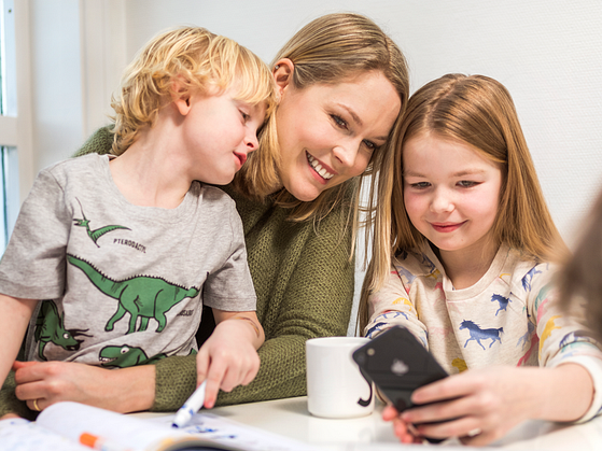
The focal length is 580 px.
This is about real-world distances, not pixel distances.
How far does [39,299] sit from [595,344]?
672mm

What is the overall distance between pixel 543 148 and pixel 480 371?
2.61ft

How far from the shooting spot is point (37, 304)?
740 mm

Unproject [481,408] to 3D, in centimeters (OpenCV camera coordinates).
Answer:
(17, 18, 55)

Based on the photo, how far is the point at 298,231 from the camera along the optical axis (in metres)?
0.97

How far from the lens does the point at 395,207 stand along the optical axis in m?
0.98

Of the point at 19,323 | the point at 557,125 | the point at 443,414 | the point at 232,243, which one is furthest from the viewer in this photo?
the point at 557,125

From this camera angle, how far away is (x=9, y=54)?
156cm

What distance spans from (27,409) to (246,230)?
0.42m

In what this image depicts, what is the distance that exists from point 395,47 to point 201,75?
1.18ft

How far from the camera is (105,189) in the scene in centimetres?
76

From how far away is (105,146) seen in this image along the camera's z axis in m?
0.94

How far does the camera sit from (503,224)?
0.92m

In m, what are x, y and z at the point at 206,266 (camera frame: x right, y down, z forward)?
(-0.13, 0.06, 0.79)

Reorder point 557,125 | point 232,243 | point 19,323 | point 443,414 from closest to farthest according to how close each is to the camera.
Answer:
point 443,414, point 19,323, point 232,243, point 557,125

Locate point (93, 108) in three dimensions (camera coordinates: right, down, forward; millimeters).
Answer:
(-547, -310, 1548)

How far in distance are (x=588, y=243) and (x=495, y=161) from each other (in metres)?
0.56

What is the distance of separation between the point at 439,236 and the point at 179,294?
403 mm

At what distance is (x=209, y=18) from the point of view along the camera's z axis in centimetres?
158

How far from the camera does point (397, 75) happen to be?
947 millimetres

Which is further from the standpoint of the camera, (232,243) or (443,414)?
(232,243)

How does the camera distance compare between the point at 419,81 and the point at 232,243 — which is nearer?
the point at 232,243

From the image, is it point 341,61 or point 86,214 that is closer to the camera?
point 86,214
